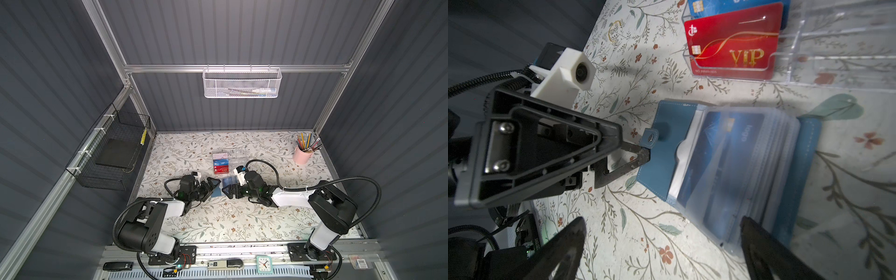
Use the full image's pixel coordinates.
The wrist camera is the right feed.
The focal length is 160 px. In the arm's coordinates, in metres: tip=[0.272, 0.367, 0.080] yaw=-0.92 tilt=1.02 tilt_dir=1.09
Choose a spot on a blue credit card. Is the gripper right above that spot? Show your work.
Blue credit card: at (719, 155)
Where the gripper would land: (693, 221)
Offset right in the picture ≈ 0.030 m
Offset up in the picture ≈ 0.045 m
Picture right, in the arm's axes = (cos(yaw), sin(yaw)) = (cos(-0.92), sin(-0.92)) = (0.606, -0.796)
Picture up, in the arm's axes = (-sin(yaw), cos(yaw)) = (0.796, 0.606)
Move = offset right × picture right + offset up × picture up = 0.030 × (0.606, -0.796) + 0.045 × (0.796, 0.606) = (0.054, 0.003) m
Target = tip + move = (0.272, 0.367) + (0.054, 0.003) = (0.326, 0.370) m
Length of the move = √(0.054² + 0.003²) = 0.054 m
Lined up (within 0.02 m)? 0.054 ≥ 0.02, so no
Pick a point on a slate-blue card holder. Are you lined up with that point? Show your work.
Slate-blue card holder: at (661, 155)
Where the gripper would land: (693, 221)
Offset right in the picture ≈ -0.032 m
Offset up in the picture ≈ 0.058 m
Picture right, in the arm's axes = (cos(yaw), sin(yaw)) = (cos(-0.92), sin(-0.92)) = (0.606, -0.796)
Picture up, in the arm's axes = (-sin(yaw), cos(yaw)) = (0.796, 0.606)
Move = offset right × picture right + offset up × picture up = -0.032 × (0.606, -0.796) + 0.058 × (0.796, 0.606) = (0.027, 0.061) m
Target = tip + move = (0.272, 0.367) + (0.027, 0.061) = (0.299, 0.428) m
Length of the move = √(0.027² + 0.061²) = 0.067 m
Lined up (within 0.02 m)? 0.067 ≥ 0.02, so no
